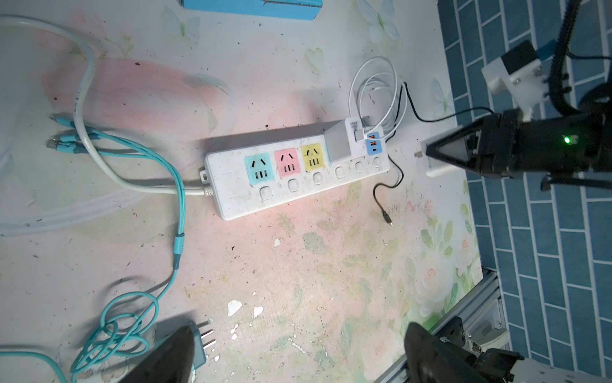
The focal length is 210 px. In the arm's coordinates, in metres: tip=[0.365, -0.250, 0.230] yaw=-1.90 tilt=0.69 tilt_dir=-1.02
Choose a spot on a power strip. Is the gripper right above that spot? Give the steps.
Power strip: at (258, 177)
Going straight down, the gripper lands at: (224, 252)
Gap right in the picture ≈ 0.035 m
Gap up in the picture ≈ 0.090 m
Picture right, in the arm's axes = (cos(yaw), sin(yaw)) = (cos(-1.90), sin(-1.90)) = (-0.323, -0.946)
Picture up, in the arm's axes = (-sin(yaw), cos(yaw)) = (0.946, -0.323)
Move = gap right · picture right + gap up · picture up = 0.035 · (-0.323, -0.946) + 0.090 · (0.946, -0.323) = (0.074, -0.062) m
New position = tip + move = (0.365, -0.250) + (0.074, -0.062) = (0.439, -0.312) m
Length of the move = √(0.074² + (-0.062)²) = 0.097 m
Lined up (within 0.02 m)? 0.097 ≥ 0.02, so no
